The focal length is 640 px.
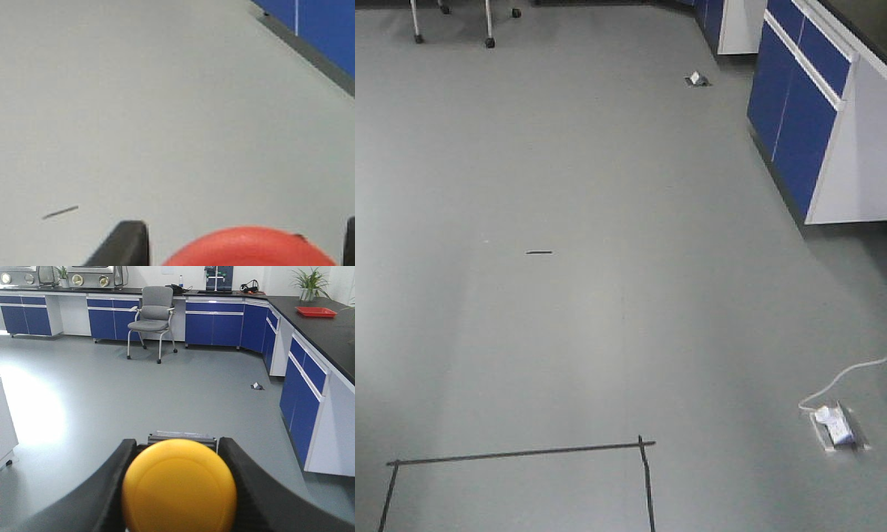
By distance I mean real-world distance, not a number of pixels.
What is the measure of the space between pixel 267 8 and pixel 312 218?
3.300 ft

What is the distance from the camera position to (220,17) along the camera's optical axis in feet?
8.148

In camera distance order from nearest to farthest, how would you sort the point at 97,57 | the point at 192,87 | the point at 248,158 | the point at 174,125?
the point at 248,158, the point at 174,125, the point at 192,87, the point at 97,57

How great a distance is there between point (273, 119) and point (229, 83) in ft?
0.840

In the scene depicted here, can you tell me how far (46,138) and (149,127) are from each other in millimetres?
297

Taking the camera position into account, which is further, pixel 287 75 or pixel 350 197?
pixel 287 75

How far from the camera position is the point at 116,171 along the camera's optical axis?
5.823 feet

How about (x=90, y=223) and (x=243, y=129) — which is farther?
(x=243, y=129)

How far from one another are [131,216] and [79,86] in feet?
2.230

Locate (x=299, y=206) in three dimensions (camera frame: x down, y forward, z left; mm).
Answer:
(184, 1586, -302)

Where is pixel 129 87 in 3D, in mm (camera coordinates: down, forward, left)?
(-147, 2123, 153)

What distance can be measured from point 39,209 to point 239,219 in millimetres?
506

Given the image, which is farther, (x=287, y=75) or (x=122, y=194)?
(x=287, y=75)

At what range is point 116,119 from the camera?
1979 mm

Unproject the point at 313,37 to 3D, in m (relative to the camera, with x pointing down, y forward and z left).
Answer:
(-0.313, 2.058, -0.443)

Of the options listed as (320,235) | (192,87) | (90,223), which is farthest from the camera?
(192,87)

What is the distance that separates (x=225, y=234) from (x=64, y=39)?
94.29 inches

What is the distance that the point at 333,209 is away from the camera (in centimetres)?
156.9

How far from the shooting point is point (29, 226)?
1.641 meters

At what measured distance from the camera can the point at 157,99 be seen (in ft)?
6.717

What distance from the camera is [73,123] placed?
1.988 meters

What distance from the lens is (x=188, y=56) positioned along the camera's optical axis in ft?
7.390

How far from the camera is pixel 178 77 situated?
7.054 ft
